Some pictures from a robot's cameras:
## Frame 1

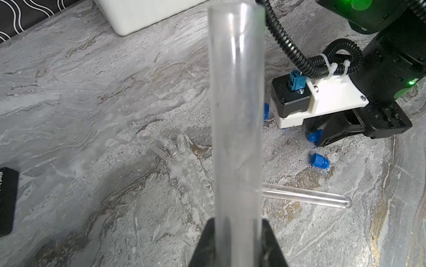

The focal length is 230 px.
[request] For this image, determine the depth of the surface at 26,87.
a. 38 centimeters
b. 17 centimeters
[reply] a.
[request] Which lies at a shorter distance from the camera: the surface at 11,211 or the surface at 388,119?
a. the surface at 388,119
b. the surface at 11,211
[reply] a.
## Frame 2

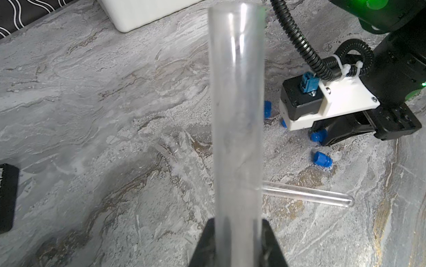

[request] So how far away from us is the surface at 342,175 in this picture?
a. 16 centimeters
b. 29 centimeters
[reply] b.
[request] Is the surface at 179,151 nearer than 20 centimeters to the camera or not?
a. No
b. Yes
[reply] a.
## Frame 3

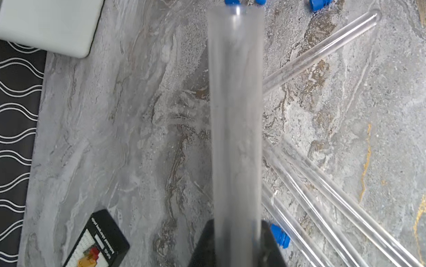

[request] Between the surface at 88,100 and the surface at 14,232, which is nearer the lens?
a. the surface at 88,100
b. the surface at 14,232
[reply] a.
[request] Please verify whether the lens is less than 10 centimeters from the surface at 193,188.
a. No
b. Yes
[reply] a.
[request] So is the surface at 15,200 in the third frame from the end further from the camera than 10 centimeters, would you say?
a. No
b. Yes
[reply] b.
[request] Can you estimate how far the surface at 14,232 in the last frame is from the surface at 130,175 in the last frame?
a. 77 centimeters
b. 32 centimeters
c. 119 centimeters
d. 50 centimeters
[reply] b.
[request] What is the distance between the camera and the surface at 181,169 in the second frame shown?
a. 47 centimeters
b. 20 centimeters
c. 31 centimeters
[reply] c.
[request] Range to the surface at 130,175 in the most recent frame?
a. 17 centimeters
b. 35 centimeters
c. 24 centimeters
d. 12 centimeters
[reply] b.
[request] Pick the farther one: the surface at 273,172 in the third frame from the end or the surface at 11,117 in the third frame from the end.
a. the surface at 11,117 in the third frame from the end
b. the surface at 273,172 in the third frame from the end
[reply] a.
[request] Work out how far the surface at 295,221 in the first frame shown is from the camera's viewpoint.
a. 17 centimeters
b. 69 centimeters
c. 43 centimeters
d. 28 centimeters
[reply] d.
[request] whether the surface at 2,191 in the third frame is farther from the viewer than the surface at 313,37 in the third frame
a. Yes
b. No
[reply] a.
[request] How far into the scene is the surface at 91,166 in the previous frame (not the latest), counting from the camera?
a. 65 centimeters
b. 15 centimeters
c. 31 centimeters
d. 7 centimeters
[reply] c.
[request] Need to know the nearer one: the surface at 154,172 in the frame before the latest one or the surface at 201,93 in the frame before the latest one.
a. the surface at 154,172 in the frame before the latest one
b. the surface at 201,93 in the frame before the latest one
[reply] a.
